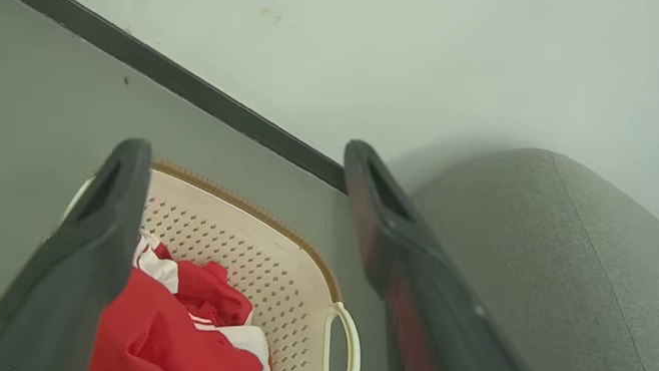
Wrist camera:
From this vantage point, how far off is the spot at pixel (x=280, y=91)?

The spot at pixel (x=280, y=91) sits about 74.0 cm away.

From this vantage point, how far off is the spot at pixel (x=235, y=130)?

The spot at pixel (x=235, y=130) sits about 78.9 cm away.

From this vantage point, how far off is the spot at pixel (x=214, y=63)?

The spot at pixel (x=214, y=63) sits about 70.2 cm away.

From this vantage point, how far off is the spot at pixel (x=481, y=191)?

The spot at pixel (x=481, y=191) sits about 74.5 cm away.

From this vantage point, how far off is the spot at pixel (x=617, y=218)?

The spot at pixel (x=617, y=218) sits about 67.5 cm away.

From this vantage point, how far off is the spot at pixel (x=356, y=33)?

The spot at pixel (x=356, y=33) sits about 66.9 cm away.

